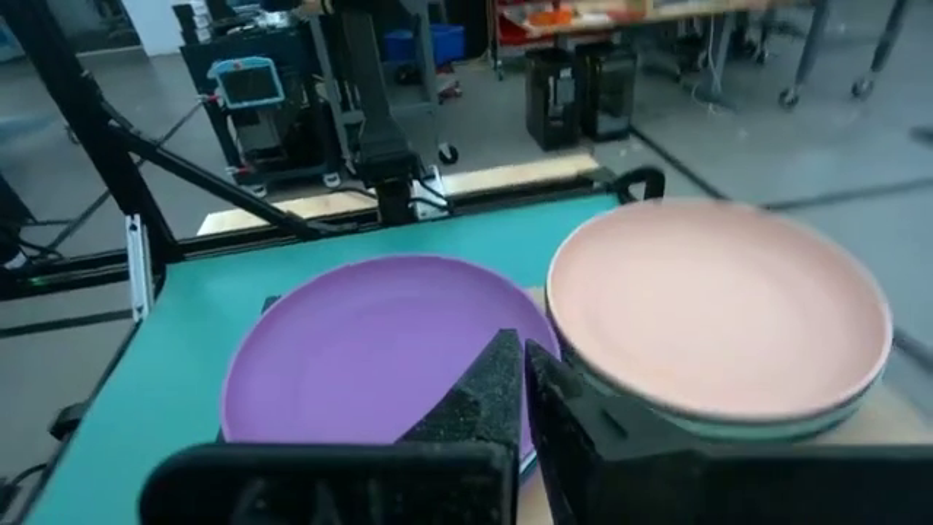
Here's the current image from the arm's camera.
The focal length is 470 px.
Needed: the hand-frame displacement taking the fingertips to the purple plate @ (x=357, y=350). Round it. 3in left, then 4in down, then 7in forward
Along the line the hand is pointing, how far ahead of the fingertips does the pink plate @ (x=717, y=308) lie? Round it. 7in
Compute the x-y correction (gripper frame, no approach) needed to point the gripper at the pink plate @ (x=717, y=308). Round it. 6in right, then 3in down
